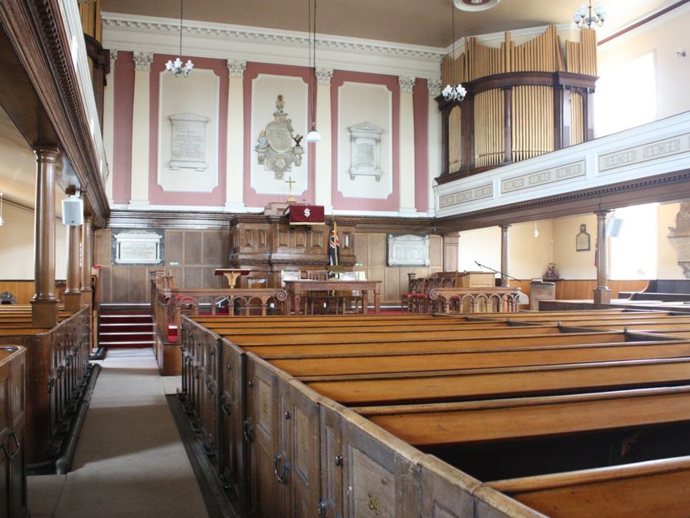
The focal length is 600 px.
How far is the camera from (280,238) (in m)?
12.4

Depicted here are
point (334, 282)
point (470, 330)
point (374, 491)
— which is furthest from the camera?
point (334, 282)

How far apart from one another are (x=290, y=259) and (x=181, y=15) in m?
5.95

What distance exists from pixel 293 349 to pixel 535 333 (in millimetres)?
2057

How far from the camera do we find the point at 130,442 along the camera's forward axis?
4908 millimetres

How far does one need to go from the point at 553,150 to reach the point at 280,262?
609cm

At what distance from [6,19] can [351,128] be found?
11.8 metres

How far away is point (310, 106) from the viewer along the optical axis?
1437 centimetres

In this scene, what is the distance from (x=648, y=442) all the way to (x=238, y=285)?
34.8 feet

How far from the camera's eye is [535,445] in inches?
87.4

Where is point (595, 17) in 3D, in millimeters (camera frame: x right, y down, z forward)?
(4504, -4342, 10651)

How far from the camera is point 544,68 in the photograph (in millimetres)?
13502

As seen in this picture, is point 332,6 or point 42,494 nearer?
point 42,494

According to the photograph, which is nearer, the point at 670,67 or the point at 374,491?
the point at 374,491

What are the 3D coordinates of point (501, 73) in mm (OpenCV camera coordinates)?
(3585, -4232, 13571)

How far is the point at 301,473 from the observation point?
217 cm

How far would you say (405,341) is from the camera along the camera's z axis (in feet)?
12.7

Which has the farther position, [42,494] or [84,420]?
[84,420]

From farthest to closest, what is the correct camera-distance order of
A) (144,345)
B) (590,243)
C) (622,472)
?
(590,243), (144,345), (622,472)

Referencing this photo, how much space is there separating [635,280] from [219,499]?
13109 mm

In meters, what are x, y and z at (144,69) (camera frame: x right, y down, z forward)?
(-4.46, -4.21, 13.39)

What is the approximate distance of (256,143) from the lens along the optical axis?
14090 millimetres

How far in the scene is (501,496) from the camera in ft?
3.35
